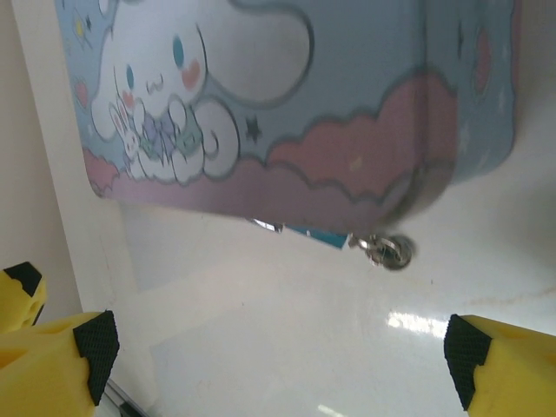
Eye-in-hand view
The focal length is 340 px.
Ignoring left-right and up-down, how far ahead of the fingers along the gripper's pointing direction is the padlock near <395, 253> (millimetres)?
49

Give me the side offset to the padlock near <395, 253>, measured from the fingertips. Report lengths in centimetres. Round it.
right 5

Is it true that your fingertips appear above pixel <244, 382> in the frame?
yes

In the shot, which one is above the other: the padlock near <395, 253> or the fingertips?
the padlock near <395, 253>

